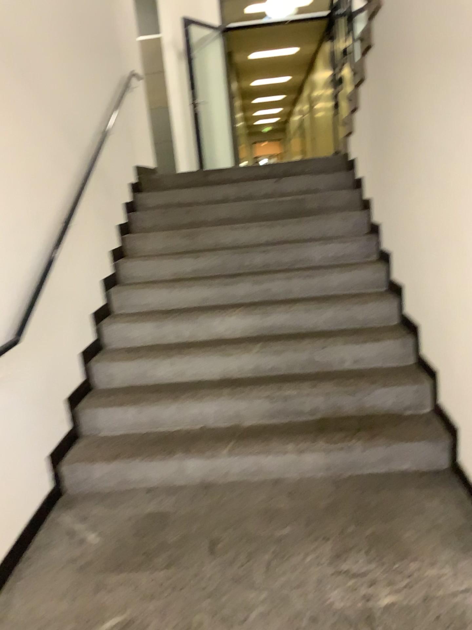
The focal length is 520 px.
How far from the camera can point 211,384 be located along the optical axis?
9.82 ft

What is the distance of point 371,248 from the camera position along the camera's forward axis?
368cm

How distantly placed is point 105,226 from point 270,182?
1.66m

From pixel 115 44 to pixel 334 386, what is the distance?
3600 mm

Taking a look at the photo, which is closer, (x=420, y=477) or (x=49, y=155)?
(x=420, y=477)

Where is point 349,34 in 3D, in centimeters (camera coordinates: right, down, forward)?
(86, -206, 392)

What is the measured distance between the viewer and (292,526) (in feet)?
7.17

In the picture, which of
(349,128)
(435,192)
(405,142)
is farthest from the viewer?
(349,128)

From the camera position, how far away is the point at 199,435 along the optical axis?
2.74 meters

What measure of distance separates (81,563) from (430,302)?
1952 millimetres

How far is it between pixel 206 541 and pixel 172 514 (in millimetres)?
265

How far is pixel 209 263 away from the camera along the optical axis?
3.86 m

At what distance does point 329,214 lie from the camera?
417cm

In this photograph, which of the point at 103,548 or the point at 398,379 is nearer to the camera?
the point at 103,548

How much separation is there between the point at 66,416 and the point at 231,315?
1186 millimetres

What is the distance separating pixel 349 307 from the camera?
11.0 ft

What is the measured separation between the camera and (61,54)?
123 inches

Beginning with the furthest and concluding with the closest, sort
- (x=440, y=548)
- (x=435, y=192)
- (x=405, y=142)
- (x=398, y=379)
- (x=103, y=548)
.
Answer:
(x=398, y=379) > (x=405, y=142) > (x=435, y=192) > (x=103, y=548) > (x=440, y=548)

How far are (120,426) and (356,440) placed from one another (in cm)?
125

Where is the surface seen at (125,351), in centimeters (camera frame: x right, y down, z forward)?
(-68, 27, 324)

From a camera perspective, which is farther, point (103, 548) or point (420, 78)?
point (420, 78)

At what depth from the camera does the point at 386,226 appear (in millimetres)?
3369

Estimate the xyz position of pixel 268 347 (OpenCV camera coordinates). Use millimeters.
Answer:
(201, 237, 3164)
